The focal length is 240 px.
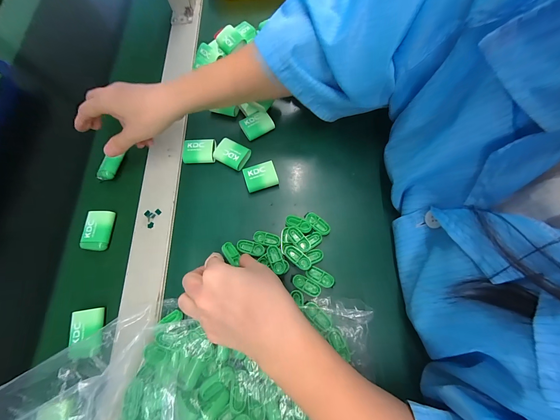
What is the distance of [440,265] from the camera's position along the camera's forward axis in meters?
0.220

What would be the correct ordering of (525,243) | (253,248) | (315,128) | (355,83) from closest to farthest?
(525,243) < (355,83) < (253,248) < (315,128)

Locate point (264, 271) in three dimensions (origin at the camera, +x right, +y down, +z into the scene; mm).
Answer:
(-15, 57, 221)

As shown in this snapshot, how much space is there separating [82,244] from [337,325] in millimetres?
328

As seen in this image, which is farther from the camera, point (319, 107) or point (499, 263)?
point (319, 107)

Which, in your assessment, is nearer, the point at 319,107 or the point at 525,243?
the point at 525,243

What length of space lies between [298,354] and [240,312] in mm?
53

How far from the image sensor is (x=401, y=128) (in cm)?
26.3

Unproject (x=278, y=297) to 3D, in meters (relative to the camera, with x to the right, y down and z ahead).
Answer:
(-0.002, 0.072, 0.195)

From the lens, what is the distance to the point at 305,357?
168 millimetres

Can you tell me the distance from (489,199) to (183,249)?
1.083 feet

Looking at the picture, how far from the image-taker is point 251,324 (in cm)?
18.4

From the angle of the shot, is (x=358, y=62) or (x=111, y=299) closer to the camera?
(x=358, y=62)

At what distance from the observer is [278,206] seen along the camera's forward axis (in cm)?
31.4

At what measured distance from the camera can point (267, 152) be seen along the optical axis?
333 mm

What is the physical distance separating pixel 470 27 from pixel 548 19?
0.040 metres

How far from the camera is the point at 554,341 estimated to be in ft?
0.450

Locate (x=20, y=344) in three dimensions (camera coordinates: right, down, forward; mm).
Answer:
(-399, 207, 366)

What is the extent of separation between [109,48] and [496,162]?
1.516 metres

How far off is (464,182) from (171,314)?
1.109 ft

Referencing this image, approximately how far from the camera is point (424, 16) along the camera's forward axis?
0.191 meters

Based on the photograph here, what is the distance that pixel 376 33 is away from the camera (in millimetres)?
213

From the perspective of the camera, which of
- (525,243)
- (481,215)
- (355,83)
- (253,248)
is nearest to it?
(525,243)
